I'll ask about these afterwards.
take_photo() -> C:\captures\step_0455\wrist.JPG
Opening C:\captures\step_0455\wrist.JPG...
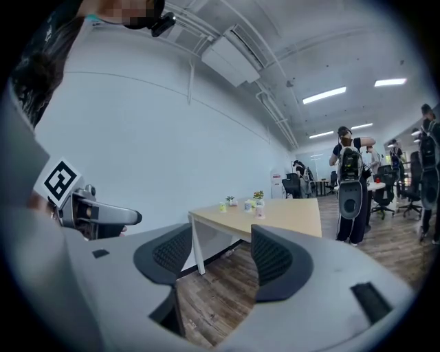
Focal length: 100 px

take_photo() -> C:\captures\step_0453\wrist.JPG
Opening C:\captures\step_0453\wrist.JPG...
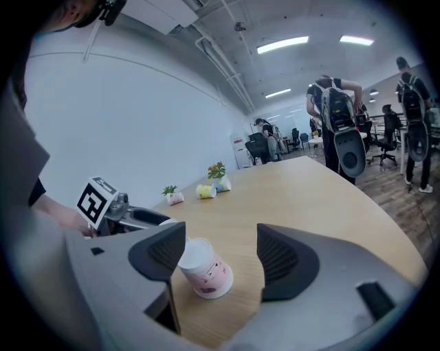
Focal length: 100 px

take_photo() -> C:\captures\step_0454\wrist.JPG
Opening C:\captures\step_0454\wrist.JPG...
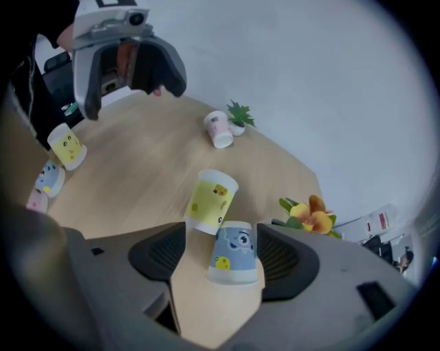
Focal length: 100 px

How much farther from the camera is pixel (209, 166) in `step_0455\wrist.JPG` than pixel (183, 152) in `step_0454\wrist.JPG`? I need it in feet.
3.4ft

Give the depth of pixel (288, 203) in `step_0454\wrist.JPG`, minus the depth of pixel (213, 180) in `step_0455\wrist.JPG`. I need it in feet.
-3.8ft

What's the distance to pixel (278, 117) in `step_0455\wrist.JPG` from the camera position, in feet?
8.8ft

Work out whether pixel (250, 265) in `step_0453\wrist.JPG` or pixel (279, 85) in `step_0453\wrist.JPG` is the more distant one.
pixel (279, 85) in `step_0453\wrist.JPG`

